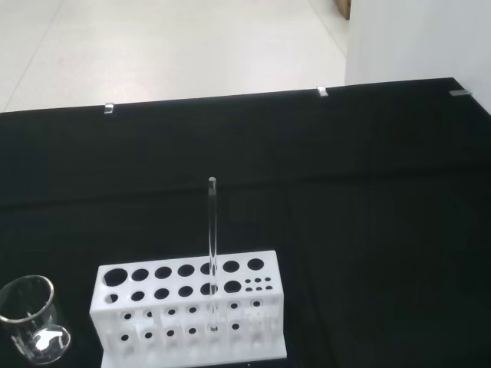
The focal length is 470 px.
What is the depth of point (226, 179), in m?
0.869
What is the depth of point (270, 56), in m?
2.979
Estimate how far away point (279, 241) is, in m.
0.746
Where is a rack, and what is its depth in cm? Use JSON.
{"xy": [188, 314], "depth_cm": 59.7}
